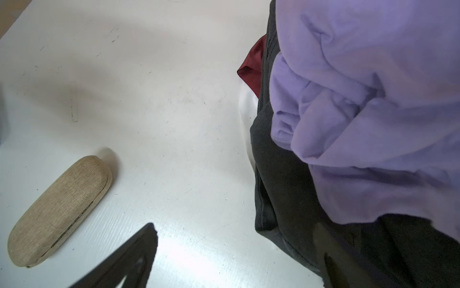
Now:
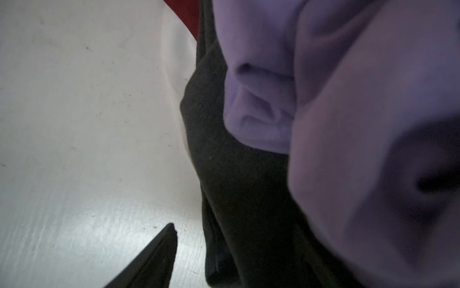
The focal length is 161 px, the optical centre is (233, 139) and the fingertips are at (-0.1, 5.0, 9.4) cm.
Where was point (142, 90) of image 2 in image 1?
[227, 123]
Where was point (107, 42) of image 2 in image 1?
[213, 100]
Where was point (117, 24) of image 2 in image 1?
[218, 91]
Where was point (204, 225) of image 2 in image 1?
[255, 197]
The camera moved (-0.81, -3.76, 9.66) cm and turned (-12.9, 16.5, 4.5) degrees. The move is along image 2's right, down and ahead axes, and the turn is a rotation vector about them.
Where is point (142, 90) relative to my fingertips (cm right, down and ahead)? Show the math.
In image 1: (227, 123)
Lens distortion: small
Without the rotation = (227, 123) rotated by (12.9, -16.5, -4.5) degrees = (174, 85)
Disparity in x = 174 − 142 = 32 px
Pixels from centre = 174 − 233 = -59 px
Depth = (focal length × move right − pixels from centre × move ahead) ÷ disparity = (161 × (-0.81) − (-59) × 9.66) ÷ 32 = (-130.41 − (-569.94)) ÷ 32 = 439.53 ÷ 32 = 13.7 cm
Right of the camera ≈ -7.7 cm
Down from the camera ≈ -4.0 cm
Offset = (right, down, depth) − fingertips = (-7.7, -4.0, 13.7) − (-0.1, 5.0, 9.4) = (-7.6, -9.0, 4.3) cm
Is that point where the fingertips would close? no
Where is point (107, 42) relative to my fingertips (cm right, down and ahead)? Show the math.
In image 1: (213, 100)
Lens distortion: small
Without the rotation = (213, 100) rotated by (12.9, -16.5, -4.5) degrees = (153, 57)
Disparity in x = 153 − 107 = 46 px
Pixels from centre = 153 − 233 = -80 px
Depth = (focal length × move right − pixels from centre × move ahead) ÷ disparity = (161 × (-0.81) − (-80) × 9.66) ÷ 46 = (-130.41 − (-772.8)) ÷ 46 = 642.39 ÷ 46 = 14.0 cm
Right of the camera ≈ -11.0 cm
Down from the camera ≈ -7.9 cm
Offset = (right, down, depth) − fingertips = (-11.0, -7.9, 14.0) − (-0.1, 5.0, 9.4) = (-10.9, -12.9, 4.6) cm
Is that point where the fingertips would close? no
